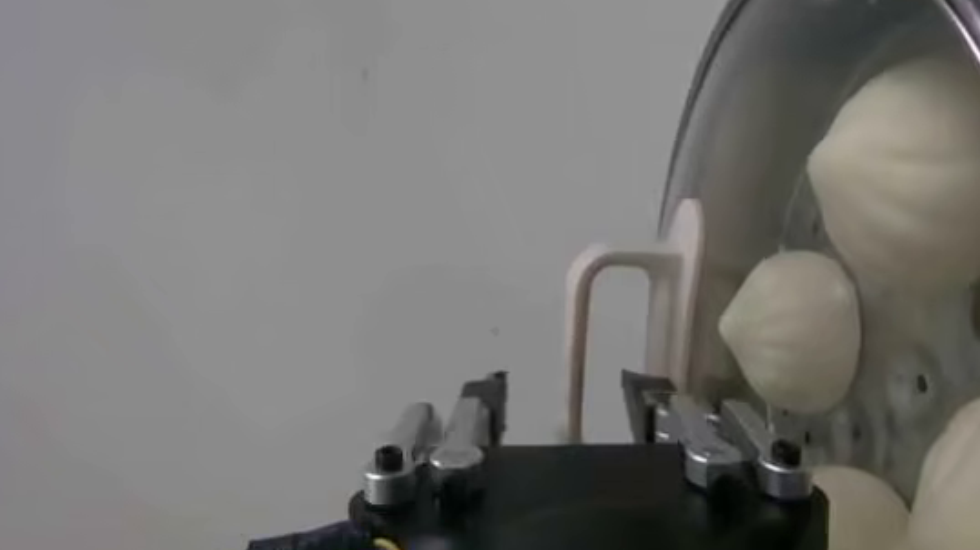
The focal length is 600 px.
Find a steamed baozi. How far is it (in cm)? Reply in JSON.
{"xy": [789, 326], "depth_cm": 28.0}
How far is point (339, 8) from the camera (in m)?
0.543
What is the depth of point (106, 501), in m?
0.576
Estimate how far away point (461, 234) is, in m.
0.562
